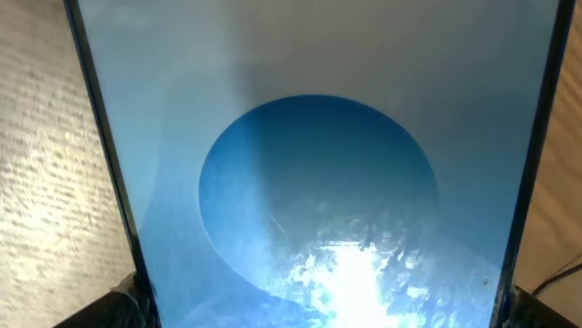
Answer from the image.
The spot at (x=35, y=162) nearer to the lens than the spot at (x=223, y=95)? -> No
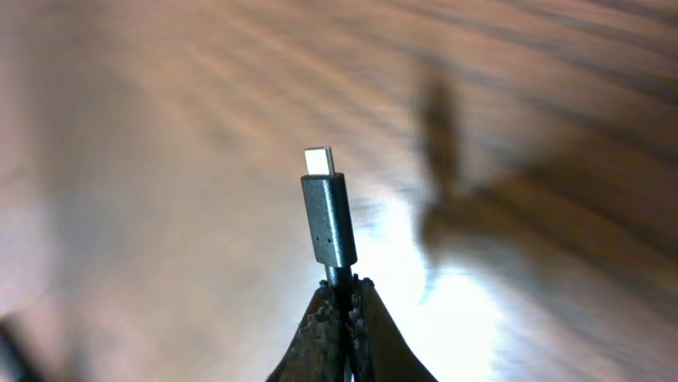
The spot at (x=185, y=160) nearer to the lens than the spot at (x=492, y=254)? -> No
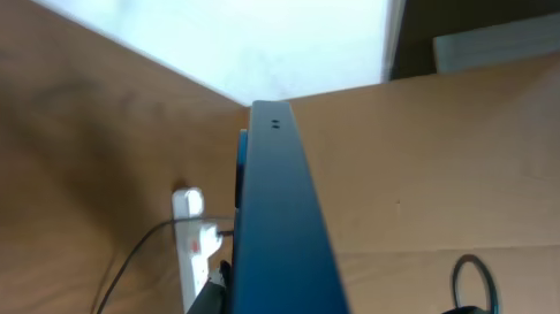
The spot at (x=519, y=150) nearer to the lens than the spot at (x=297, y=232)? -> No
